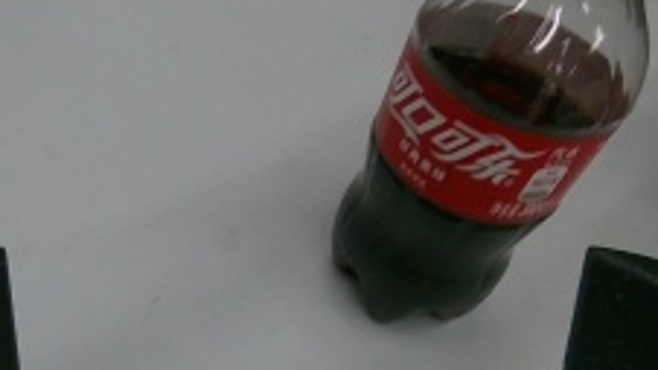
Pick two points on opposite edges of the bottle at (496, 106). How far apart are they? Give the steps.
Actual span ≈ 5.8 cm
Endpoints: (399, 66), (598, 149)
Span in the image = sqrt((598 - 399)^2 + (149 - 66)^2) = 216 px
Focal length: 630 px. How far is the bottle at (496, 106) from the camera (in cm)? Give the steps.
Distance from the camera = focal length * actual span / span in the image = 630 * 5.8 / 216 = 16.9 cm
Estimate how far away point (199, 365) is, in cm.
21.4
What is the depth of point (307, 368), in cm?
22.0
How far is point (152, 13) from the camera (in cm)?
32.9
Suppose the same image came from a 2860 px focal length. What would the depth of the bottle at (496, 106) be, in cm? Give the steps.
Distance from the camera = focal length * actual span / span in the image = 2860 * 5.8 / 216 = 76.8 cm
